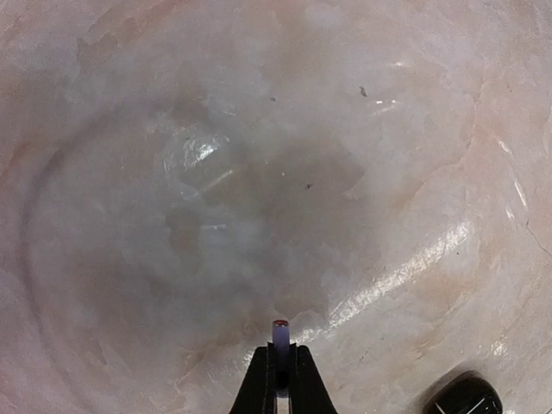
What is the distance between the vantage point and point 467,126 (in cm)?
11.9

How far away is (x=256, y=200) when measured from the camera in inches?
4.60

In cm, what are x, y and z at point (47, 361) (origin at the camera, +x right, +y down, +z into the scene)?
(-12.5, 8.4, 11.8)

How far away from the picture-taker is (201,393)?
123mm

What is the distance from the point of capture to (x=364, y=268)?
0.12 meters

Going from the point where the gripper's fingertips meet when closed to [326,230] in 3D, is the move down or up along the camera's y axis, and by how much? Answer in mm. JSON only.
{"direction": "up", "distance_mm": 42}

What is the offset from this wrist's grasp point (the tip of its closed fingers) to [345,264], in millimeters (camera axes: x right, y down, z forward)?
(27, -28, 27)

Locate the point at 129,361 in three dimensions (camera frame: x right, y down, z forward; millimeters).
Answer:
(-70, 73, 120)

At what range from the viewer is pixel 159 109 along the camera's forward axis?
0.367ft

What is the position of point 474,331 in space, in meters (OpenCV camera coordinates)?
(0.105, 0.065, 0.128)

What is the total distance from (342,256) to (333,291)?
0.01m

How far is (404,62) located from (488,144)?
0.186 feet

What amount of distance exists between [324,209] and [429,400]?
126 millimetres

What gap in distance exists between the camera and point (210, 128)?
0.11 metres

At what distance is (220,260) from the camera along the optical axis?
118 mm

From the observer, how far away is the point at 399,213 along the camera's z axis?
12.0 cm

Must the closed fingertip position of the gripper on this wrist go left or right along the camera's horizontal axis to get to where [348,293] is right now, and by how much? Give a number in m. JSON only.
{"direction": "right", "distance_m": 0.029}

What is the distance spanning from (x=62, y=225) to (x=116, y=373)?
0.08 m

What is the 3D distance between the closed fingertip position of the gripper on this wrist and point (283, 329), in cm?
1.0

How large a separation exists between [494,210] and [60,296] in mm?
214

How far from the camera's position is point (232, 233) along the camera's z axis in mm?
117
